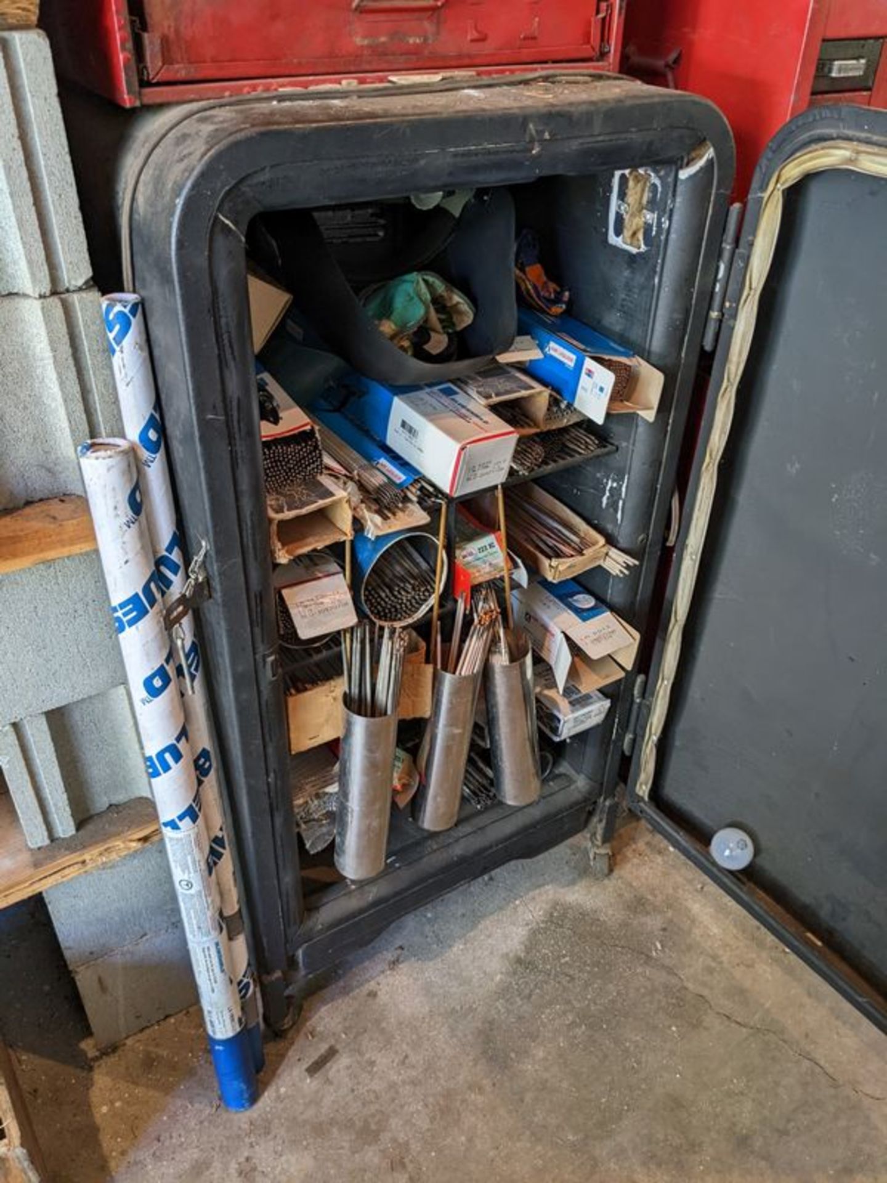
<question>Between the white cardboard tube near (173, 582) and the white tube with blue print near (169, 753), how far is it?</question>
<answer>~0.20 m.</answer>
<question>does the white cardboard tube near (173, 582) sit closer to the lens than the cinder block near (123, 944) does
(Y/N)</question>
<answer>Y.</answer>
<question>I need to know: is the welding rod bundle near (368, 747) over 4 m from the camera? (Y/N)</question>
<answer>N.</answer>
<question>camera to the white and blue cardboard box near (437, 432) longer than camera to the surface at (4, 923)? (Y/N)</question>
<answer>N.</answer>
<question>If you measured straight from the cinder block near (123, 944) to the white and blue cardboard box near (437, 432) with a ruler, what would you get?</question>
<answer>~0.84 m.</answer>
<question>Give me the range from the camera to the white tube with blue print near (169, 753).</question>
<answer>~1.67 m.</answer>
